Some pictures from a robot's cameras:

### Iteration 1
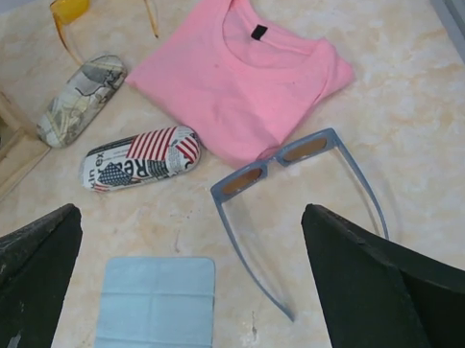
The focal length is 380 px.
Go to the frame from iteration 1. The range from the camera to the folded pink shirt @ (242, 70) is 18 inches.

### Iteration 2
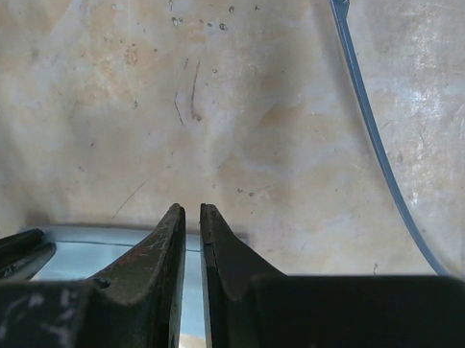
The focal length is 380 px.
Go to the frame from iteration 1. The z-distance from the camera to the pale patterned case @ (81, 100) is 20 inches.
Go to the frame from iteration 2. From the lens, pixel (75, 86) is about 7 inches away.
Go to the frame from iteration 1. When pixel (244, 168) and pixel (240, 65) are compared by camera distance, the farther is pixel (240, 65).
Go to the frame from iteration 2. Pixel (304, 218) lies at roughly 7 inches from the camera.
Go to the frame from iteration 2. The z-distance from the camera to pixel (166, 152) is 7 inches.
